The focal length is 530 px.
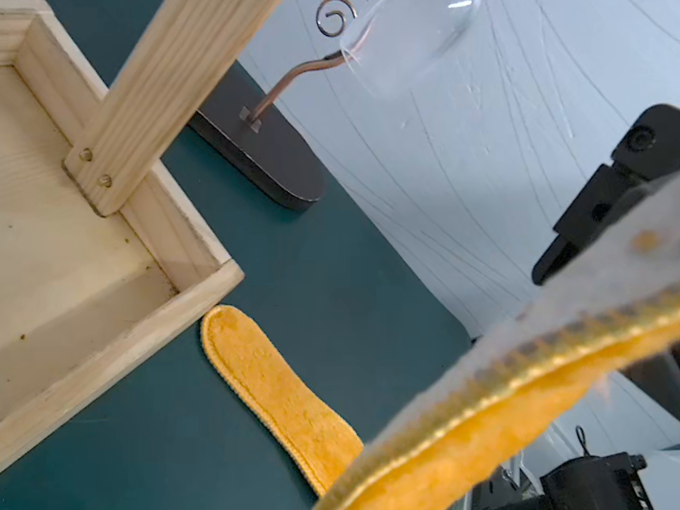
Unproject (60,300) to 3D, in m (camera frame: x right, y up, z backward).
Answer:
(-0.173, -0.026, -0.306)

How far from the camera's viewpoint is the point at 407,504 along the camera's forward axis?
0.12 meters

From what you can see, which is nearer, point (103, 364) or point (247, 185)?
point (103, 364)

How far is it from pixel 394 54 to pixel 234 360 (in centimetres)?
23.8

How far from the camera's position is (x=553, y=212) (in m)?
0.70

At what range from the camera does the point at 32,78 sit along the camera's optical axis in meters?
0.37

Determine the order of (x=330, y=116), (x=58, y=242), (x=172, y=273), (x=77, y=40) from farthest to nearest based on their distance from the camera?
(x=330, y=116) → (x=77, y=40) → (x=172, y=273) → (x=58, y=242)

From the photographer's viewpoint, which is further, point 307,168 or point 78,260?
point 307,168

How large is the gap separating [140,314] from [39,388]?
3.54 inches

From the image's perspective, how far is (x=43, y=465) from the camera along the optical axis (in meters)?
0.25

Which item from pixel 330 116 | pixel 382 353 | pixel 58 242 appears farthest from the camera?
pixel 330 116

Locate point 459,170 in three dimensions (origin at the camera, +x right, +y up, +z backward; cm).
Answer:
(14.3, 9.6, -71.2)

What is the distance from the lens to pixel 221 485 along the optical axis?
331 mm

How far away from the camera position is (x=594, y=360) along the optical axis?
8.6 cm

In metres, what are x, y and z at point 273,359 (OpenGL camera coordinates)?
(-0.056, -0.080, -0.424)

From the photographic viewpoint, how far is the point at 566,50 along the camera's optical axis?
63.6 cm

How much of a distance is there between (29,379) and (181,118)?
170 mm

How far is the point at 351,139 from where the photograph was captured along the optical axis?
0.73 meters

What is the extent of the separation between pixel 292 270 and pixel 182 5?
0.876ft

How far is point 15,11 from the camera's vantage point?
34.2 centimetres

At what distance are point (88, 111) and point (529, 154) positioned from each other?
50.9 centimetres

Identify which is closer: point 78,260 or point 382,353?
point 78,260

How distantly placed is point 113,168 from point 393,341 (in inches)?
13.83
